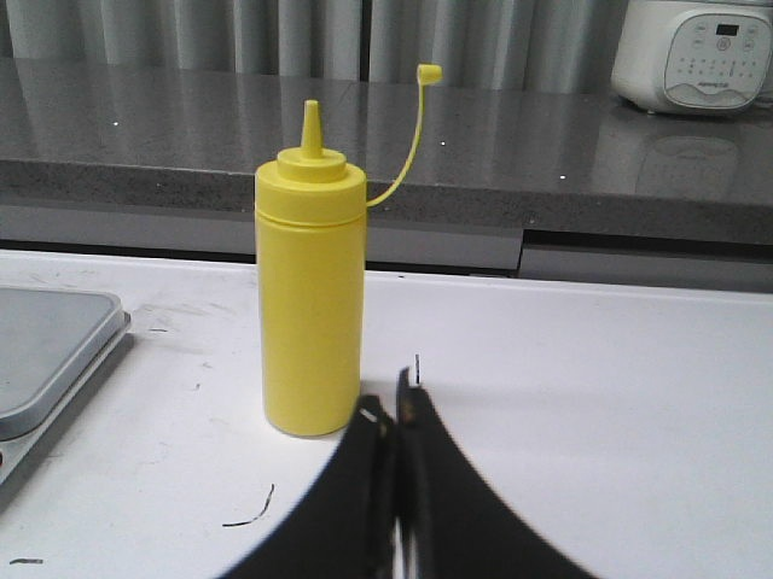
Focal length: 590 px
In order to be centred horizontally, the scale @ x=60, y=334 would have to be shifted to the right.
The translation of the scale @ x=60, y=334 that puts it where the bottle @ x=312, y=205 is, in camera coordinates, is 18 cm right, 8 cm up and 9 cm back.
